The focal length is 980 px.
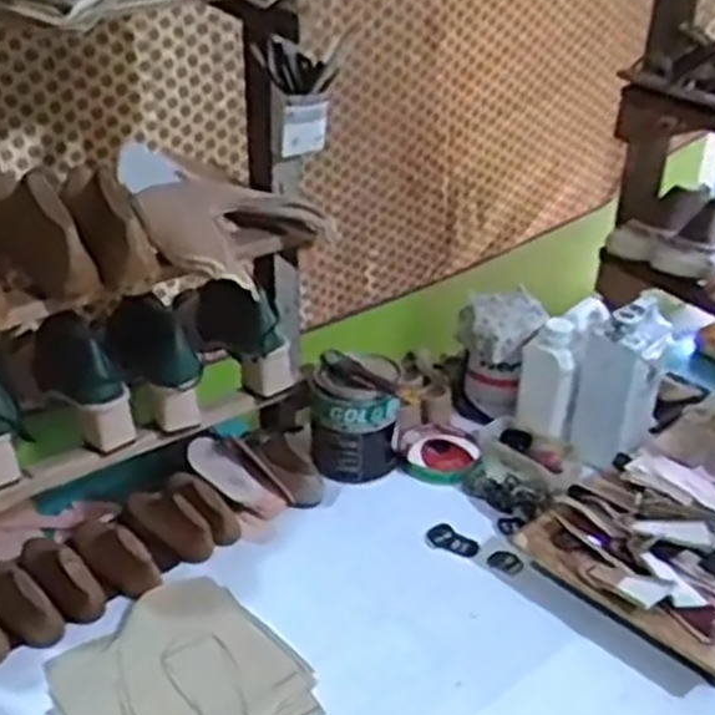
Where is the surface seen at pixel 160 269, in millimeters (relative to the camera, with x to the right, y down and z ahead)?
(-200, -88, 998)

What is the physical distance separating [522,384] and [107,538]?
553 millimetres

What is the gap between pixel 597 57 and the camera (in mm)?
1828

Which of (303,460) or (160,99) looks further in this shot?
(160,99)

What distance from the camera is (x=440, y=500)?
1176 mm

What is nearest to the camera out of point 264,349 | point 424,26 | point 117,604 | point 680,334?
point 117,604

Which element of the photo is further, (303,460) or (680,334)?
(680,334)

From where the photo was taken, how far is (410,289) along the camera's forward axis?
1770 mm

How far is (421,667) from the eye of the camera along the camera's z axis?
0.947 m

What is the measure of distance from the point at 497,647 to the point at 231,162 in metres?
0.776

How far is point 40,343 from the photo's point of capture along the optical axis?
3.472ft

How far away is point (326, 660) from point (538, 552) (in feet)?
0.847

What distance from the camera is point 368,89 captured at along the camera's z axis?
4.989ft

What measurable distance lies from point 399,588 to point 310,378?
0.933 ft

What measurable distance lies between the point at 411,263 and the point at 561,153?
367 millimetres

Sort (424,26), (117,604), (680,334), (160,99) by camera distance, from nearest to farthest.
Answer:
(117,604) < (160,99) < (424,26) < (680,334)

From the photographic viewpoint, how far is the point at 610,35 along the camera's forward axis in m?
1.825

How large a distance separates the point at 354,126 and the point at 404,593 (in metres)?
0.786

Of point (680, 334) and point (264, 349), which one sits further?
point (680, 334)

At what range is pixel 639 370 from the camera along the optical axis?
1.161 m

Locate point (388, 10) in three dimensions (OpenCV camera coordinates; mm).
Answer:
(45, -510, 1478)

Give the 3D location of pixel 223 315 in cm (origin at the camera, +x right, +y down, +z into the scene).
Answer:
(-15.5, -4.8, 113.9)

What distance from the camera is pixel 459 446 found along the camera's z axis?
1246 mm
